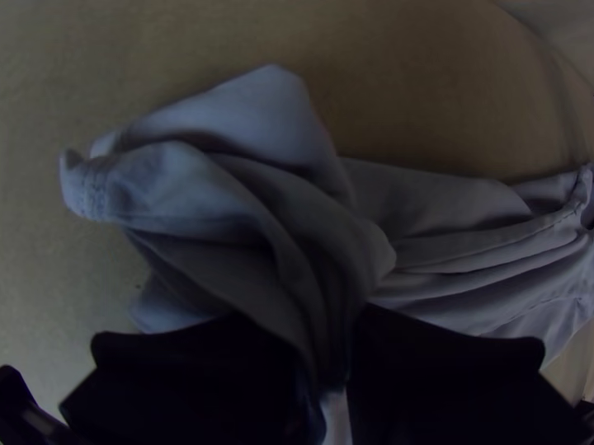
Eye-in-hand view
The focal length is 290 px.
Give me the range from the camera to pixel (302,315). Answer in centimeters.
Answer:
8.1 centimeters
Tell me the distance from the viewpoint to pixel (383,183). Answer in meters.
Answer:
0.119 meters
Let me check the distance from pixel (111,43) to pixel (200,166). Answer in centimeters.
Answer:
10.0 centimeters
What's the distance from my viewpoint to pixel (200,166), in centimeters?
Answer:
8.4 centimeters
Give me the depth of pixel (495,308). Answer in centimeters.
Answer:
13.0 centimeters
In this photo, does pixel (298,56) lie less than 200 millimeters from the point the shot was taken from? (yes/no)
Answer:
Yes
